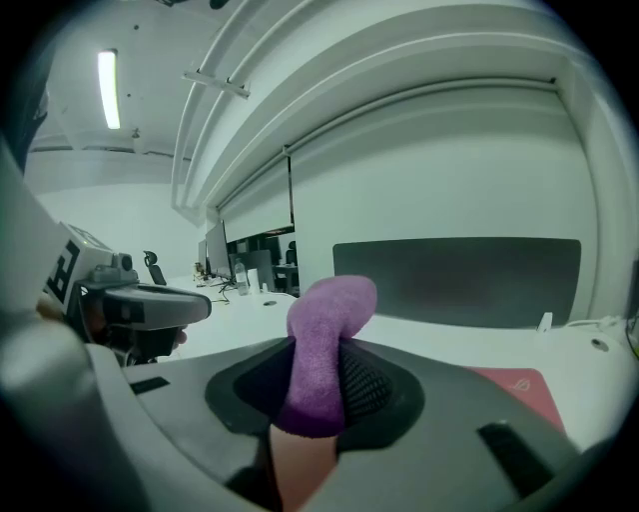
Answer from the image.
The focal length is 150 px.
**Question:** How far is the purple fabric near (324, 340) located from point (227, 198)? Answer in a sentence.
**Answer:** In the real scene, the purple fabric near (324, 340) and point (227, 198) are separated by 219.0 centimetres, point to point.

**Question:** Going by depth from the camera, is the purple fabric near (324, 340) the nearer one relative to point (319, 165)?
**Answer:** Yep.

**Question:** Work out which of point (197, 286) and point (330, 331) is closer to the camera. Answer in a sentence.
**Answer:** Measured from the camera, the closer of point (197, 286) and point (330, 331) is point (330, 331).

**Question:** Please report the distance between the lens and point (227, 198). Use a full sentence.
**Answer:** The distance from the camera to point (227, 198) comes out to 170.3 centimetres.

**Question:** Distance from camera to point (276, 190): does it exceed 70 centimetres?
**Answer:** Yep.

**Question:** In the actual world, point (330, 331) is how far from point (197, 286)? Tell me briefly.
**Answer:** As the crow flies, point (330, 331) to point (197, 286) is 145.0 centimetres.

**Question:** From the camera's point of view, how much farther is point (419, 304) than point (355, 373)? Answer in a sentence.
**Answer:** The camera's distance to point (419, 304) is greater than its distance to point (355, 373) by 30.2 centimetres.

